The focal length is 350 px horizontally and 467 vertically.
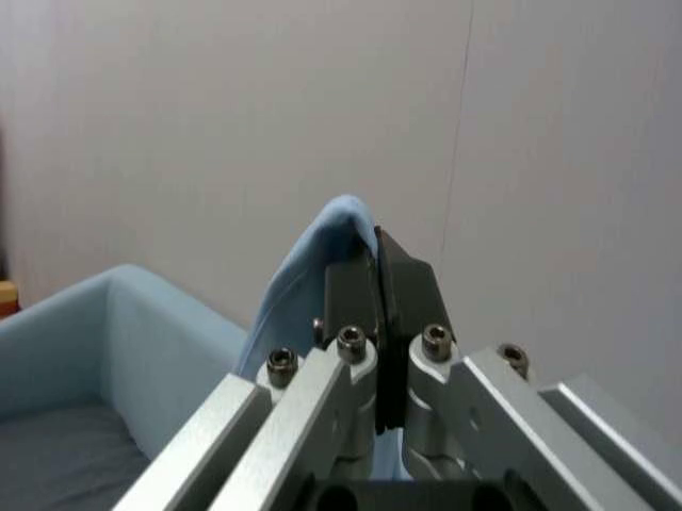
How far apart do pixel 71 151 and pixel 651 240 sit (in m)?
2.34

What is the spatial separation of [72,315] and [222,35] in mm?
886

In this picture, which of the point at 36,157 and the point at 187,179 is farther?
the point at 36,157

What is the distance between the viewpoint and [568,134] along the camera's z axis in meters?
0.53

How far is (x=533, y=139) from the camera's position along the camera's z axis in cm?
56.2

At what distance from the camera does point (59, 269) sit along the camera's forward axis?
6.700 ft

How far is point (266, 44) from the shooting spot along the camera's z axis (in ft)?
3.10

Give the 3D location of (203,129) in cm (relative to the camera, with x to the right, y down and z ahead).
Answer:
(-44.3, -31.6, 113.8)

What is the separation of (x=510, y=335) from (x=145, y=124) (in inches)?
54.64

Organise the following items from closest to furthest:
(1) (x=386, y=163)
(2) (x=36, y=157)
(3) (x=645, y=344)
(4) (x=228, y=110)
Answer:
(3) (x=645, y=344) < (1) (x=386, y=163) < (4) (x=228, y=110) < (2) (x=36, y=157)

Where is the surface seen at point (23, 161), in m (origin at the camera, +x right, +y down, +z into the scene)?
(-1.929, -0.442, 2.113)

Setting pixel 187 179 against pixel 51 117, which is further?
pixel 51 117

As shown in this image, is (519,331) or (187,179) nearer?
(519,331)

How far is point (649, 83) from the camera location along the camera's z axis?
0.47 meters

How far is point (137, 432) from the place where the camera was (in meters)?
1.13

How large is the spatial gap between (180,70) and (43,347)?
83.3cm

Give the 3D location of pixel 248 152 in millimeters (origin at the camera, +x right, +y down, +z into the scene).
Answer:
(-258, -227, 1006)

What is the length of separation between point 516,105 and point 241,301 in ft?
2.67

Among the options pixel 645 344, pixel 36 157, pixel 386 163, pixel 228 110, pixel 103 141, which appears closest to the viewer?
pixel 645 344

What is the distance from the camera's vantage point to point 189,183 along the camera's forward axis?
1.20m

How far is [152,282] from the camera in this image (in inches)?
50.10

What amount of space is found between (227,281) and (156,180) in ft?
1.64

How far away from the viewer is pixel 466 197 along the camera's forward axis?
63.3 cm
